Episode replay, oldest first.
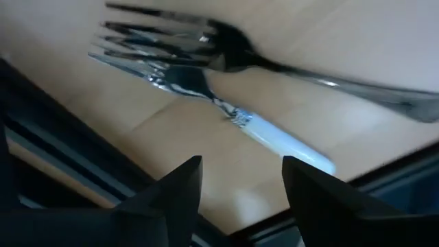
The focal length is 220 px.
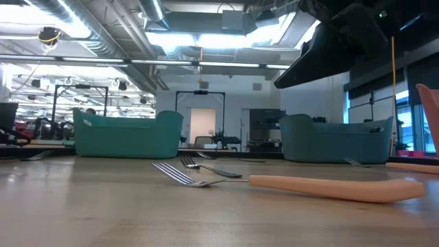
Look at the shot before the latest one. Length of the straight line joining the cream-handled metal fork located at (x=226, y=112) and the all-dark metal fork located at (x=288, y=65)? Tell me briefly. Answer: 1.8 in or so.
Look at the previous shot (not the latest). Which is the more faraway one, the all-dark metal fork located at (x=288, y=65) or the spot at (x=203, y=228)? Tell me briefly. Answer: That's the spot at (x=203, y=228).
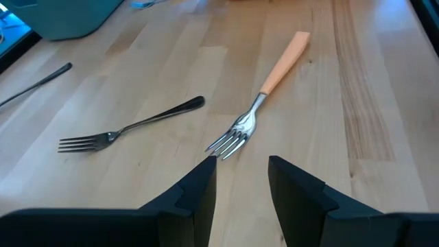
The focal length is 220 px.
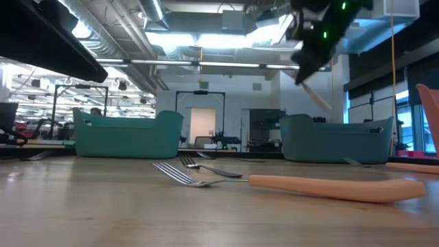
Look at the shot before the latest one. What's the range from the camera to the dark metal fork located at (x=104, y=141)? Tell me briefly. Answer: 10.3 in or so.
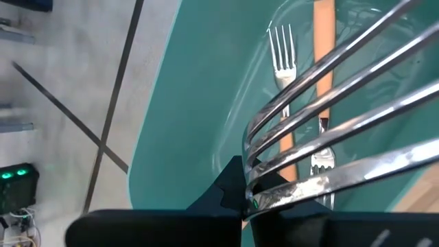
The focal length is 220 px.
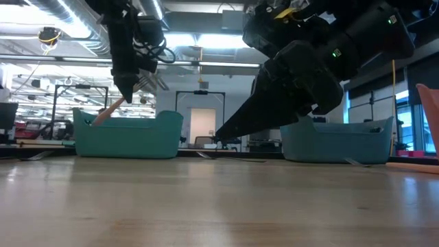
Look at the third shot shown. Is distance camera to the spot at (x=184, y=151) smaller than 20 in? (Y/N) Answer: Y
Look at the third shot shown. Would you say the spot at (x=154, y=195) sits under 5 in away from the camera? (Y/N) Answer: N
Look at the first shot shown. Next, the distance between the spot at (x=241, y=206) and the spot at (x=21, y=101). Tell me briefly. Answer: Close to 6.6 in.
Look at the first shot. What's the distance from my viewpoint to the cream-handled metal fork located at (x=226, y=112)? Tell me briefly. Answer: It's about 5.4 in away.
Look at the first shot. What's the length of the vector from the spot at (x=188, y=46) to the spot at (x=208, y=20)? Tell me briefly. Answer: Best guess: 0.6 in.
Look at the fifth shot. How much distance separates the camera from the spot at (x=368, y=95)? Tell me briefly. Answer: Close to 8.1 in.
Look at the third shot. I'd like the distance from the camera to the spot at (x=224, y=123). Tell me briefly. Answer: Close to 9.4 in.
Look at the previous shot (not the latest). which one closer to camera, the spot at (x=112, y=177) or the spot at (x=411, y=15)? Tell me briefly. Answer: The closer one is the spot at (x=411, y=15).
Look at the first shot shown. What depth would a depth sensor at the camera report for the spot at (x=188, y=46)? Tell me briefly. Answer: Estimated at 4.4 in.
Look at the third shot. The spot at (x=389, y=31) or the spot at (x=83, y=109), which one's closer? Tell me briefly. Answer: It looks like the spot at (x=389, y=31) is nearer.
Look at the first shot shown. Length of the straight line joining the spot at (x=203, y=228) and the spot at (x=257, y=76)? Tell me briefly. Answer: The distance is about 5.4 in.
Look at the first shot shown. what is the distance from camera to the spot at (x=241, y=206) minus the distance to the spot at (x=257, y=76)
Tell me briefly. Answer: Roughly 2.8 in.
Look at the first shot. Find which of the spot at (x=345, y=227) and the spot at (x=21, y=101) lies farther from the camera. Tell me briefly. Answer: The spot at (x=21, y=101), I'd say.
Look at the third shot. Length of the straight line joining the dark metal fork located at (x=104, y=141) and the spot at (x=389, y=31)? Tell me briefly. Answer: Looks like 14.5 in.
